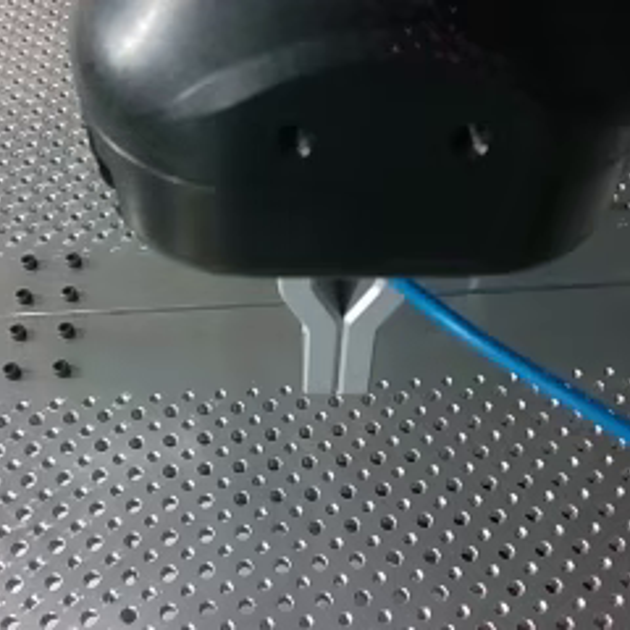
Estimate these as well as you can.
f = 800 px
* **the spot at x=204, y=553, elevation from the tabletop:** 0.0 centimetres
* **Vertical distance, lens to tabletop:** 41.4 centimetres
